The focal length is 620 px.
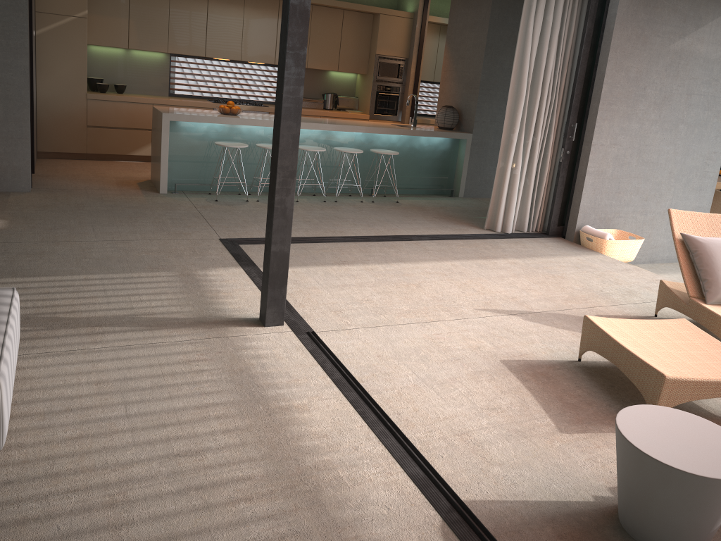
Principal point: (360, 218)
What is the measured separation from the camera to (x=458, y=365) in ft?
11.8

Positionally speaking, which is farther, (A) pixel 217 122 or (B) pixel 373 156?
(B) pixel 373 156

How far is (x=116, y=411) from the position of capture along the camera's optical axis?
274 cm

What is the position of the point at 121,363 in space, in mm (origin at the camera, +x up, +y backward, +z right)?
(-736, -3163, -1215)

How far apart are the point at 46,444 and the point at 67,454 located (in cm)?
12

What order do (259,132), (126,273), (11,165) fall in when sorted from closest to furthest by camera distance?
1. (126,273)
2. (11,165)
3. (259,132)

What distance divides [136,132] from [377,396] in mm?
6706

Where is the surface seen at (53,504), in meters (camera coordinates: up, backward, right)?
(-0.99, -2.16, -1.06)

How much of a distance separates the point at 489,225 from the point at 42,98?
5.90 meters

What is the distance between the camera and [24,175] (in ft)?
20.9

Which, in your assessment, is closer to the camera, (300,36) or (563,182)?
(300,36)

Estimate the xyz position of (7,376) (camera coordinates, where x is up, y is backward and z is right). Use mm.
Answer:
(-584, -2299, -1305)

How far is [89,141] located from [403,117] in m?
4.82

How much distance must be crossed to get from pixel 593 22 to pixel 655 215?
2443 mm

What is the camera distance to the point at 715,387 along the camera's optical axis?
3.13 meters

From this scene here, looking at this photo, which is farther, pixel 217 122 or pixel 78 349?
pixel 217 122

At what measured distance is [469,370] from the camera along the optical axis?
11.7 ft

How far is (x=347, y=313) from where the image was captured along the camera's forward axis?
4.19m

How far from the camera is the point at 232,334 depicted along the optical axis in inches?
143

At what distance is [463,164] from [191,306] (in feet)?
18.0

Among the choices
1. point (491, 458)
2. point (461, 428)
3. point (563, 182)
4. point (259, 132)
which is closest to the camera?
point (491, 458)

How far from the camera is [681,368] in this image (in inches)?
126

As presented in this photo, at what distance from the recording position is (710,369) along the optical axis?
128 inches
